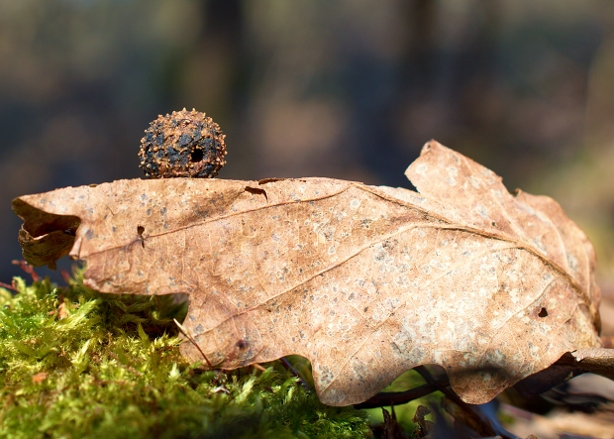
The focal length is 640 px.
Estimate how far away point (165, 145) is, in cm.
9.1
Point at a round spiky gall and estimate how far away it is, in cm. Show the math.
Position in the image: (182, 147)
Opposite edges: (139, 151), (224, 143)
Size in pixels = sqrt((224 - 139)^2 + (151 - 143)^2) = 85 px
Physical size: about 1.2 cm
Distance from the camera = focal length * physical size / size in pixels = 640 * 1.2 / 85 = 9.0 cm
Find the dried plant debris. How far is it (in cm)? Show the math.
Position in the image: (345, 270)
Opposite edges: (23, 230), (597, 299)
Size in pixels = sqrt((597 - 23)^2 + (299 - 230)^2) = 578 px
Physical size: about 7.8 cm
Distance from the camera = focal length * physical size / size in pixels = 640 * 7.8 / 578 = 8.6 cm
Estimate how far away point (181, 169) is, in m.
0.090
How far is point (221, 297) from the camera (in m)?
0.083
